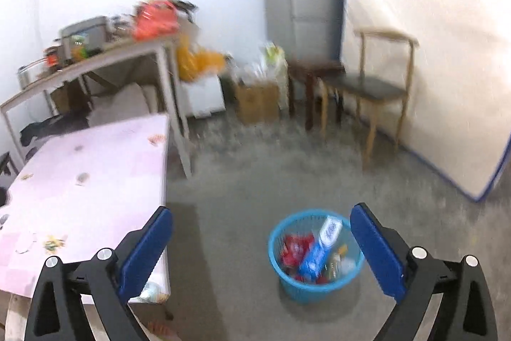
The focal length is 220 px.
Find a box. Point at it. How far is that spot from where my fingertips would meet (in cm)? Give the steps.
Where the fingertips would meet: at (261, 208), depth ≈ 12.9 cm
Box: at (257, 100), depth ≈ 154.2 cm
Ahead = object depth − fingertip depth = 154.2 − 12.9 = 141.3 cm
Right of the fingertips ≈ -1.6 cm
Down from the fingertips ≈ -36.9 cm
Total distance = √(ahead² + right² + down²) = √(141.3² + (-1.6)² + (-36.9)²) = 146.0 cm
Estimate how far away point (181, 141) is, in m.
1.042
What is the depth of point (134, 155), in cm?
43.8
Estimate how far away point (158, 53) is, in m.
0.794
